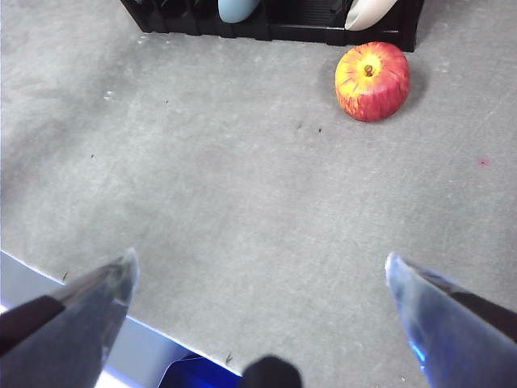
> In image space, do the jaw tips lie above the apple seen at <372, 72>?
no
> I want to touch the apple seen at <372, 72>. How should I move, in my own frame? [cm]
10 to the right, 5 up, 24 forward
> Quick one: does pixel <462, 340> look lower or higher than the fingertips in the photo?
lower
